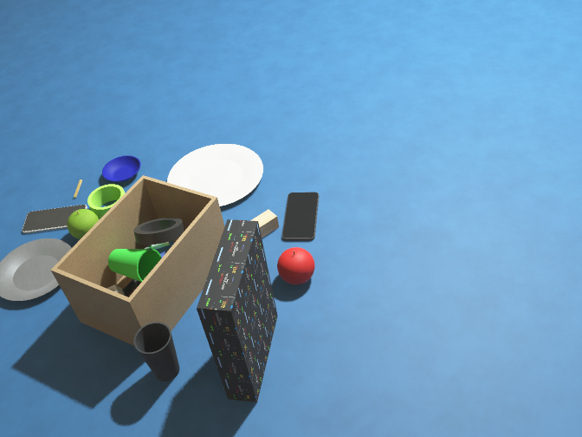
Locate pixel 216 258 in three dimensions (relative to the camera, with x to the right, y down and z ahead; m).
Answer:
(-0.125, 0.067, 1.050)

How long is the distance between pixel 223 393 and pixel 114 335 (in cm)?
27.7

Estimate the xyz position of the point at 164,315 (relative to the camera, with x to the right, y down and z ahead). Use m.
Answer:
(-0.254, 0.193, 1.257)

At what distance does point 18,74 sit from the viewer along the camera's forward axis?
2.144 m

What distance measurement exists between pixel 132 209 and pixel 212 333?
47.3 centimetres

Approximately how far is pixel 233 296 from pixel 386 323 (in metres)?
0.395

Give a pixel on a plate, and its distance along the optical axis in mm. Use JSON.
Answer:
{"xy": [29, 270], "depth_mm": 1463}

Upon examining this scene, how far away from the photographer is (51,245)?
1.499 m

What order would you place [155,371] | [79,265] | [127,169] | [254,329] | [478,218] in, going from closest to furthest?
[254,329], [155,371], [79,265], [478,218], [127,169]

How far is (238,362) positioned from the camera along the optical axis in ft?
3.519

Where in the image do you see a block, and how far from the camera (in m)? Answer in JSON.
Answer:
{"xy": [267, 222], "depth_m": 1.442}

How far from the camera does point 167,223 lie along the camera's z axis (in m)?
1.372

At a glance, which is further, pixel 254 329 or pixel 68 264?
pixel 68 264

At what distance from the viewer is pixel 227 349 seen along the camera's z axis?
1.050m

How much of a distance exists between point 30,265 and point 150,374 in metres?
0.458

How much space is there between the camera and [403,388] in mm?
1152

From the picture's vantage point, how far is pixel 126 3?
96.39 inches

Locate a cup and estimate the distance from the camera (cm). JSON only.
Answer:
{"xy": [162, 358], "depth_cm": 115.1}

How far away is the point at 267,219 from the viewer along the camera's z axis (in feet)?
4.750

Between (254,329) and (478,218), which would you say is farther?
(478,218)
